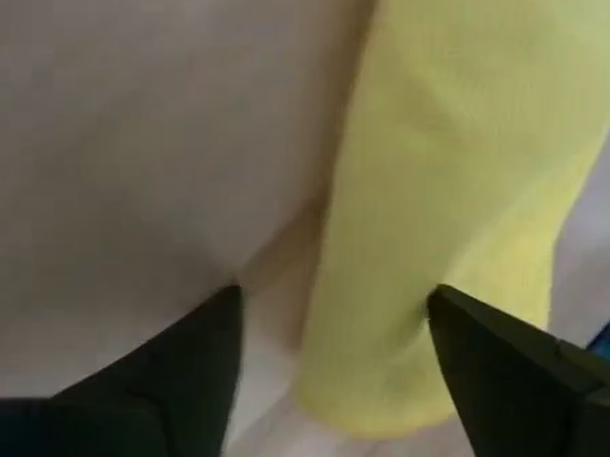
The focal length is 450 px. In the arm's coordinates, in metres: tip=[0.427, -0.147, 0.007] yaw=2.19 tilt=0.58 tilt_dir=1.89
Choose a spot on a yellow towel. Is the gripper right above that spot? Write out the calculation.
Yellow towel: at (506, 62)
Going straight down, the gripper lands at: (339, 307)
Gap right in the image ≈ 0.037 m
Gap up in the image ≈ 0.056 m
Image right, in the arm's axes = (cos(yaw), sin(yaw)) = (cos(2.19), sin(2.19)) = (-0.580, 0.814)
Image up, in the arm's axes = (-sin(yaw), cos(yaw)) = (-0.814, -0.580)
Move = gap right × image right + gap up × image up = 0.037 × (-0.580, 0.814) + 0.056 × (-0.814, -0.580) = (-0.067, -0.002) m
Target = tip + move = (0.427, -0.147) + (-0.067, -0.002) = (0.360, -0.149) m
Length of the move = √((-0.067)² + (-0.002)²) = 0.067 m
Lined up (within 0.02 m)? 0.067 ≥ 0.02, so no
